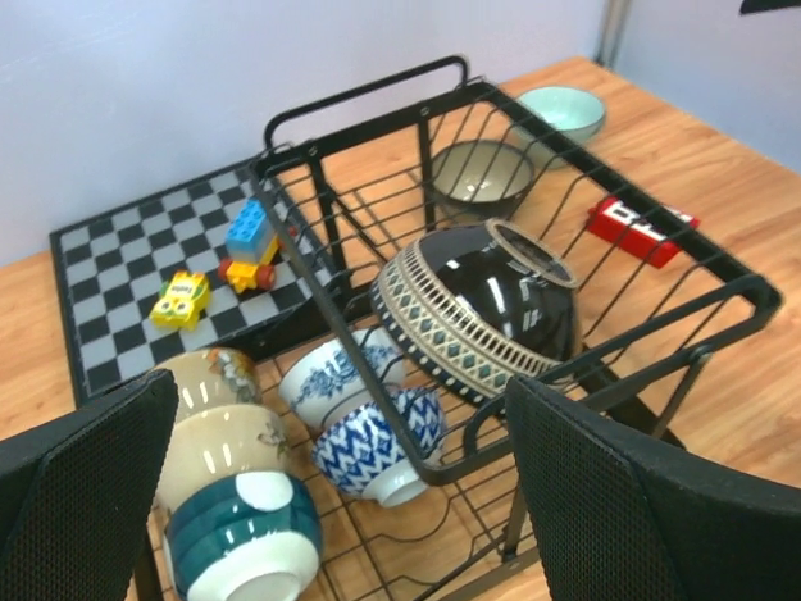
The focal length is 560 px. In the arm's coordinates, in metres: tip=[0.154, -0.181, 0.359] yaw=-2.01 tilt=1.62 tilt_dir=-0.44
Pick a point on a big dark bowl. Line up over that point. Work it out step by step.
Big dark bowl: pixel (479, 301)
Going straight down, the gripper lands: below the picture
Error right in the picture: about 0.053 m
Error up in the picture: about 0.080 m
Picture right, in the arm's axes = (cos(yaw), sin(yaw)) = (cos(-2.01), sin(-2.01)) = (-0.425, -0.905)
Picture up, in the arm's axes = (-sin(yaw), cos(yaw)) = (0.905, -0.425)
Move = error right * picture right + error up * picture up = 0.053 * (-0.425, -0.905) + 0.080 * (0.905, -0.425) = (0.050, -0.082) m
New position = tip + move = (0.154, -0.181) + (0.050, -0.082) = (0.204, -0.263) m
Distance to move = sqrt(0.050^2 + (-0.082)^2) = 0.096 m
Lined up before moving (within 0.02 m)? 0.096 >= 0.02, so no
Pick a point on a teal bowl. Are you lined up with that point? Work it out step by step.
Teal bowl: pixel (244, 554)
Going straight down, the gripper lands: below the picture
Error right in the picture: about -0.091 m
Error up in the picture: about 0.038 m
Picture right, in the arm's axes = (cos(yaw), sin(yaw)) = (cos(-2.01), sin(-2.01)) = (-0.425, -0.905)
Picture up, in the arm's axes = (-sin(yaw), cos(yaw)) = (0.905, -0.425)
Move = error right * picture right + error up * picture up = -0.091 * (-0.425, -0.905) + 0.038 * (0.905, -0.425) = (0.073, 0.066) m
New position = tip + move = (0.154, -0.181) + (0.073, 0.066) = (0.227, -0.115) m
Distance to move = sqrt(0.073^2 + 0.066^2) = 0.098 m
Lined up (within 0.02 m)? 0.098 >= 0.02, so no
